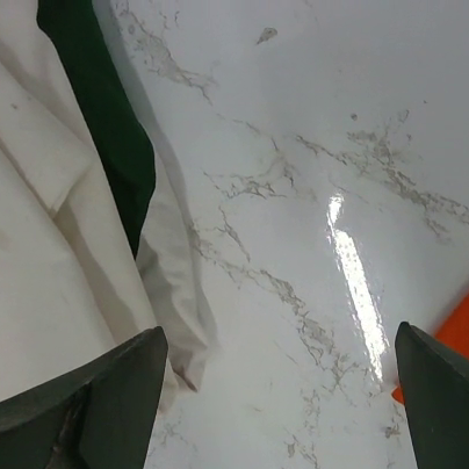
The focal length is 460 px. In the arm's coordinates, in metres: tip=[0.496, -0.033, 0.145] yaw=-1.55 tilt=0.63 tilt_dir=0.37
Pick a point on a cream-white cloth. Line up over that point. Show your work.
Cream-white cloth: pixel (26, 287)
Spot straight below the gripper: (333, 250)
Offset right in the picture ≈ -0.151 m
Offset up in the picture ≈ -0.011 m
Picture right, in the arm's axes = (cos(yaw), sin(yaw)) = (cos(-1.55), sin(-1.55)) = (0.021, -1.000)
Picture up, in the arm's axes = (-sin(yaw), cos(yaw)) = (1.000, 0.021)
Move = offset right × picture right + offset up × picture up = -0.151 × (0.021, -1.000) + (-0.011) × (1.000, 0.021) = (-0.014, 0.151) m
New position = tip + move = (0.496, -0.033) + (-0.014, 0.151) = (0.482, 0.118) m
Distance to move = √((-0.014)² + 0.151²) = 0.152 m
Lined up to begin with (within 0.02 m)? 0.152 ≥ 0.02, so no
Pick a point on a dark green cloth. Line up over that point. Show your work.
Dark green cloth: pixel (70, 23)
Spot straight below the gripper: (333, 250)
Offset right in the picture ≈ -0.129 m
Offset up in the picture ≈ 0.119 m
Picture right, in the arm's axes = (cos(yaw), sin(yaw)) = (cos(-1.55), sin(-1.55)) = (0.021, -1.000)
Picture up, in the arm's axes = (-sin(yaw), cos(yaw)) = (1.000, 0.021)
Move = offset right × picture right + offset up × picture up = -0.129 × (0.021, -1.000) + 0.119 × (1.000, 0.021) = (0.116, 0.131) m
New position = tip + move = (0.496, -0.033) + (0.116, 0.131) = (0.612, 0.098) m
Distance to move = √(0.116² + 0.131²) = 0.175 m
Lined up to begin with (within 0.02 m)? 0.175 ≥ 0.02, so no
